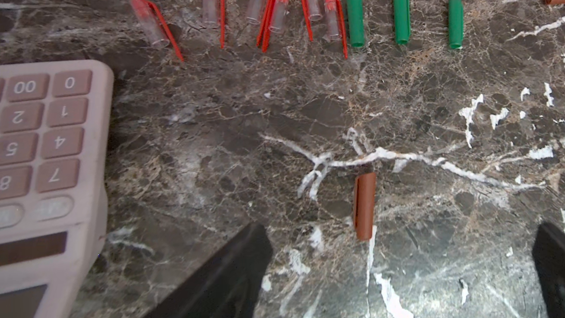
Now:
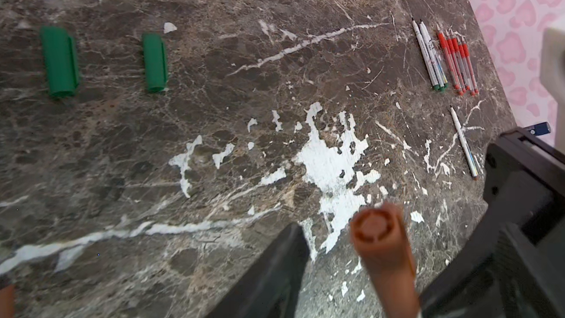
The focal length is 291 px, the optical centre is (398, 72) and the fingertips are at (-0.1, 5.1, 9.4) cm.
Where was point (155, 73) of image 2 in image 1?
[456, 32]
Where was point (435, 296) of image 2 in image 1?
out of view
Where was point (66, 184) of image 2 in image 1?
[400, 111]
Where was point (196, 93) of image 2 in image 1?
[481, 54]
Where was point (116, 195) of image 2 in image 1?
[425, 129]
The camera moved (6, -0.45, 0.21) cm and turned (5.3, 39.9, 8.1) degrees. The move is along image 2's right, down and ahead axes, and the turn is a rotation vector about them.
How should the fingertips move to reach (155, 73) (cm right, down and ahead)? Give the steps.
Same point in image 1: (456, 32)
Lens distortion: small
Without the rotation = (456, 32) rotated by (-5.3, -39.9, -8.1) degrees = (235, 64)
Parallax in x = 235 - 155 = 80 px
Pixels from centre = 235 - 398 = -163 px
Depth = (focal length * move right - pixels from centre * move ahead) / parallax = (291 * 6 - (-163) * 0.21) / 80 = (1746 - (-34.23)) / 80 = 1780.23 / 80 = 22.3 cm
Right of the camera = (x - centre x) * depth / focal length = (155 - 398) * 22.3 / 291 = -18.6 cm
Down from the camera = (y - centre y) * depth / focal length = (73 - 72) * 22.3 / 291 = 0.1 cm
From the fingertips = (right, down, depth) - fingertips = (-18.6, 0.1, 22.3) - (-0.1, 5.1, 9.4) = (-18.5, -5.0, 12.9) cm
Between the fingers? no
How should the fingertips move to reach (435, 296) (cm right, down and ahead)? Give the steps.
Same point in image 1: out of view, so can't triangulate
Estimated depth ≈ 10.8 cm
Right of the camera ≈ 1.4 cm
Down from the camera ≈ 7.8 cm
From the fingertips = (right, down, depth) - fingertips = (1.4, 7.8, 10.8) - (-0.1, 5.1, 9.4) = (1.5, 2.7, 1.4) cm
Between the fingers? no
